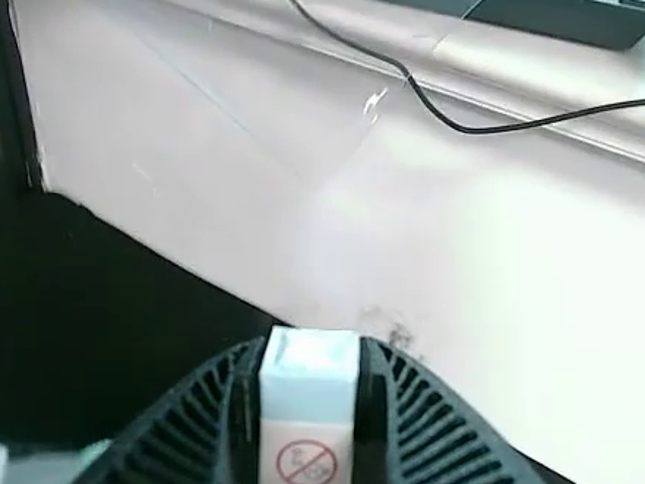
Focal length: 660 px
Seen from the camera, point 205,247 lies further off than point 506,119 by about 25.0 cm.
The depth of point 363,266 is 47.3 cm.
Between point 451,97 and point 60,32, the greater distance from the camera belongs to point 60,32.
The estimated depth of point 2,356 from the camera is 52.2 cm.
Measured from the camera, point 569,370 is 40.4 cm away.
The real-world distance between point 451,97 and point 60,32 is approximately 39.6 cm.
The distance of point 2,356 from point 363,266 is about 28.8 cm.
